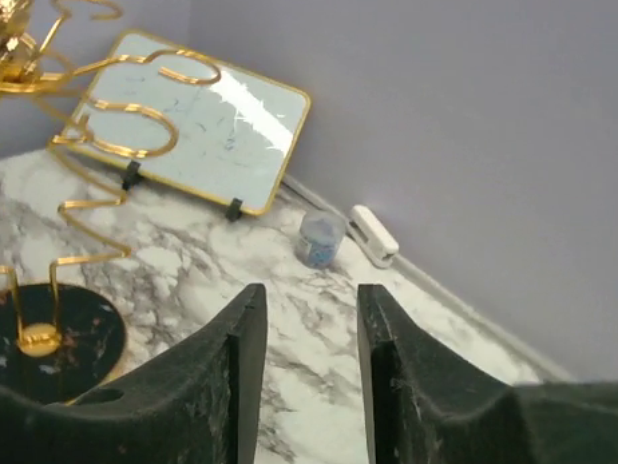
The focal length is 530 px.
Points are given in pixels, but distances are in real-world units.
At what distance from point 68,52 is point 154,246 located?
1.021ft

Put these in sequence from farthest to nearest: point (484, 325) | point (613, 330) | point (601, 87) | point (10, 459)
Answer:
point (484, 325) → point (613, 330) → point (601, 87) → point (10, 459)

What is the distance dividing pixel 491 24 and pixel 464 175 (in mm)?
187

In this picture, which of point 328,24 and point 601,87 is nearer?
point 601,87

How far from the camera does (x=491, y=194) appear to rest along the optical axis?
0.664 metres

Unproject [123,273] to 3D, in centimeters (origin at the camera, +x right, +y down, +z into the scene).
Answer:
(-21.0, 4.7, 61.0)

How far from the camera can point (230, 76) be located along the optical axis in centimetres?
78.3

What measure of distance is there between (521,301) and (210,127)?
49.2cm

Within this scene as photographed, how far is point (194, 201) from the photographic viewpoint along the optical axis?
2.447 ft

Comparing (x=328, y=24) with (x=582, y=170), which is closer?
(x=582, y=170)

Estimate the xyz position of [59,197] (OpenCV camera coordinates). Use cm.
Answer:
(-31.5, -4.4, 68.0)

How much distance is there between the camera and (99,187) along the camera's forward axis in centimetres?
69.7

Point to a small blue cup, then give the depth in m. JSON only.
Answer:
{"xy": [320, 238], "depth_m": 0.684}

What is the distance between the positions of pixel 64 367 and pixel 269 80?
48.9 centimetres

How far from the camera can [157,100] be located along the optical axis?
75.6 centimetres

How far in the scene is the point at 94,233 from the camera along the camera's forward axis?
618 millimetres

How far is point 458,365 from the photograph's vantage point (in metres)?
0.087

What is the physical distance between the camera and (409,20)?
64.5 cm
